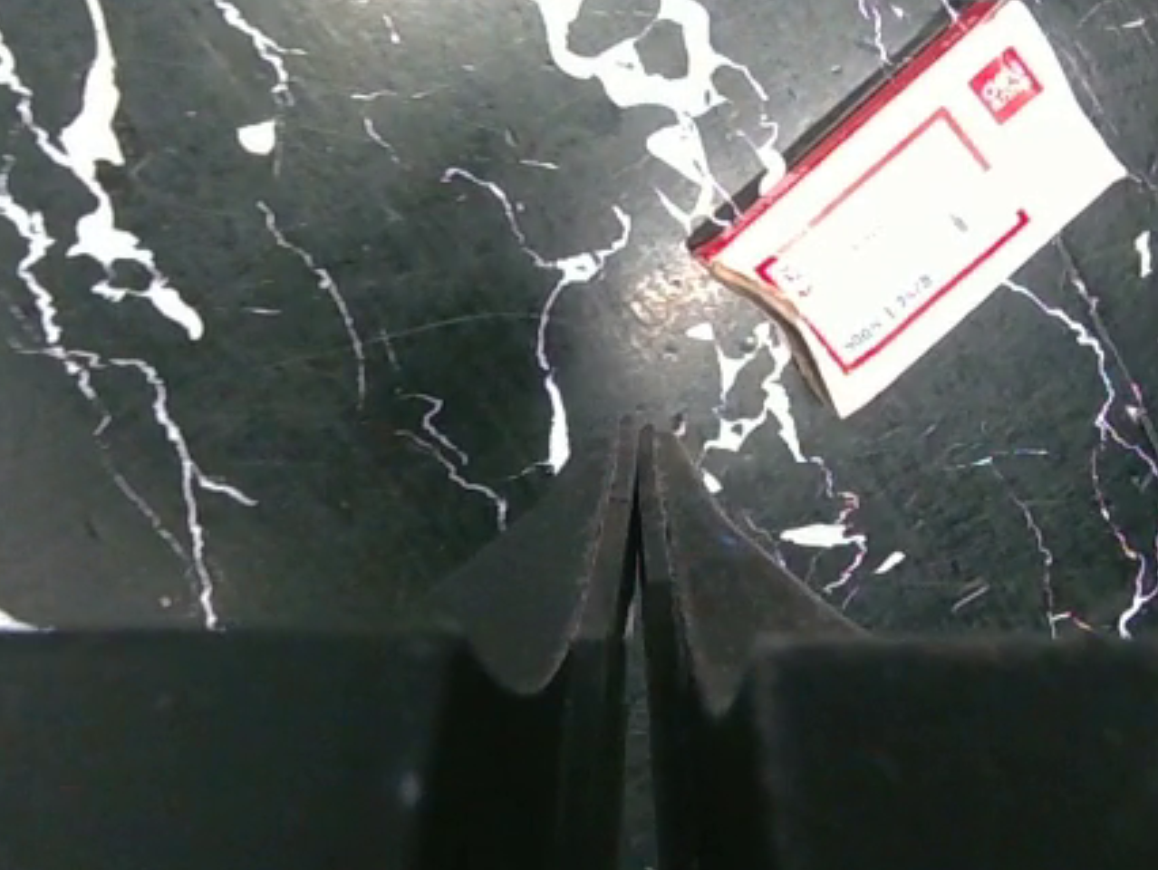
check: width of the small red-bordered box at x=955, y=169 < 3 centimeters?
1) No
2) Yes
1

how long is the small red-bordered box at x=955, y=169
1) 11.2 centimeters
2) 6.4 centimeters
2

